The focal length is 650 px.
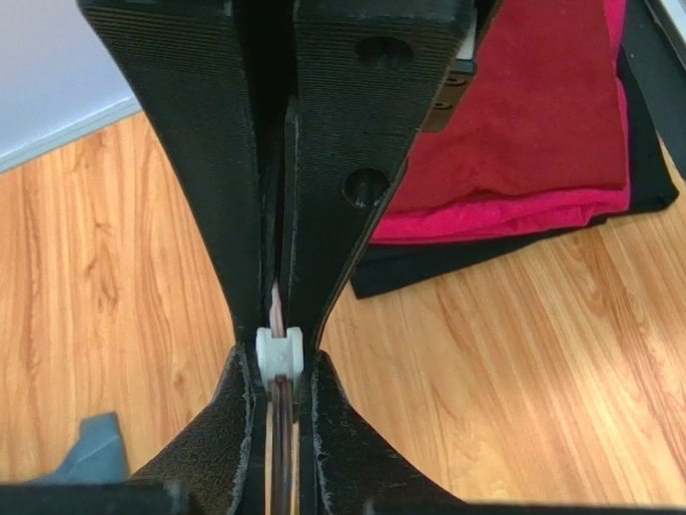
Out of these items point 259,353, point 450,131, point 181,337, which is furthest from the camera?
point 181,337

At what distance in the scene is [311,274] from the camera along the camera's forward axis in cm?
13.4

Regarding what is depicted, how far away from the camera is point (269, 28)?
0.102m

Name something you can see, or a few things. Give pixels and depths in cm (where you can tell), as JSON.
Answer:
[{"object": "zipper", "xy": [282, 439]}, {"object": "white slider", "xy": [282, 353], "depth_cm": 13.0}]

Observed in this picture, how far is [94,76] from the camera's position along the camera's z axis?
0.628 meters

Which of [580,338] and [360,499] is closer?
[360,499]

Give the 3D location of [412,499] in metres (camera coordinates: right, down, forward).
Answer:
(0.007, 0.027, 0.071)

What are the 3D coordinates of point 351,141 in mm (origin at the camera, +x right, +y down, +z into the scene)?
(1, -19, 109)

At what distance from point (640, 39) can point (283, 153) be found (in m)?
0.445

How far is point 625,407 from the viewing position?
15.32 inches

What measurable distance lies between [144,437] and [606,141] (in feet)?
1.221

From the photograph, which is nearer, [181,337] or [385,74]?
[385,74]

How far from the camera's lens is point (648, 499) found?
36.8 cm

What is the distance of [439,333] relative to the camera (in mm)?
437

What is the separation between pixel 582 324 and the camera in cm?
41.4

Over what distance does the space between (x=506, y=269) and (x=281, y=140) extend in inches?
13.43

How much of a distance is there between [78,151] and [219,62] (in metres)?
0.559

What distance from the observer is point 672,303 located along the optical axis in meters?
0.404
